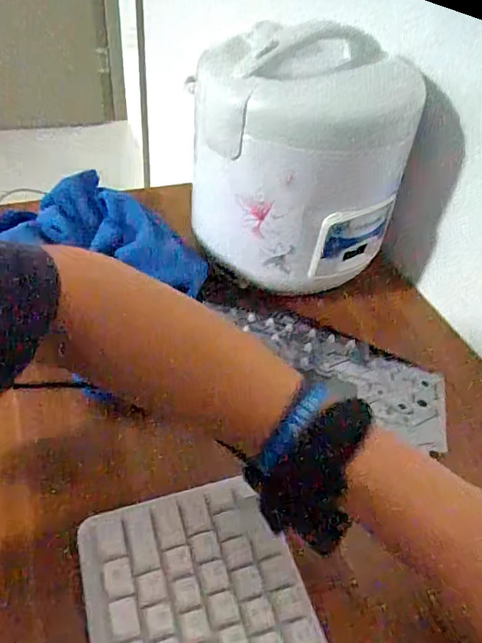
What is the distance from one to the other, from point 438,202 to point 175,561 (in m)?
0.406

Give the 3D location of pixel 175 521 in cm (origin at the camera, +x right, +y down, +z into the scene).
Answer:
(-4.4, 13.3, 33.7)

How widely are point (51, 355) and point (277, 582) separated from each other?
0.199m

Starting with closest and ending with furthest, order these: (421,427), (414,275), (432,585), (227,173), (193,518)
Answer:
(432,585) → (193,518) → (421,427) → (227,173) → (414,275)

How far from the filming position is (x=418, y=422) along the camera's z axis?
1.369 feet

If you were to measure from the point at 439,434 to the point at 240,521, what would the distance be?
18.3cm

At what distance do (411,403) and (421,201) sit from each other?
0.205 m

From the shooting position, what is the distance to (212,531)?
13.12 inches

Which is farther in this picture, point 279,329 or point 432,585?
point 279,329

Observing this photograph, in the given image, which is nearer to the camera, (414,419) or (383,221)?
(414,419)

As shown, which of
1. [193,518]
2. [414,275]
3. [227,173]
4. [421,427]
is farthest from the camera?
[414,275]

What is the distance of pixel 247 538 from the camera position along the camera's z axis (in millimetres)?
331

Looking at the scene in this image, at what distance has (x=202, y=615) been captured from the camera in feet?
0.982

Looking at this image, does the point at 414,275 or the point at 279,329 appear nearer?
the point at 279,329

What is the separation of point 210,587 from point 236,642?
0.033 meters

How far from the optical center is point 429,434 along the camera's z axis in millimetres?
411

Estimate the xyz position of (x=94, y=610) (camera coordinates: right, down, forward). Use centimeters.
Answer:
(-8.4, 16.6, 29.1)

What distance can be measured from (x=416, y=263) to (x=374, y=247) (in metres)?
0.069

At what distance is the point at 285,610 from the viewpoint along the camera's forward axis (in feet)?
0.998

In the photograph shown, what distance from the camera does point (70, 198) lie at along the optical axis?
505 millimetres

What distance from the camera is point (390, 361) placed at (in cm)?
47.2

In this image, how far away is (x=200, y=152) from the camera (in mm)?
467

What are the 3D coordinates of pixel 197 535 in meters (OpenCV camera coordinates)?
(-0.029, 0.140, 0.331)
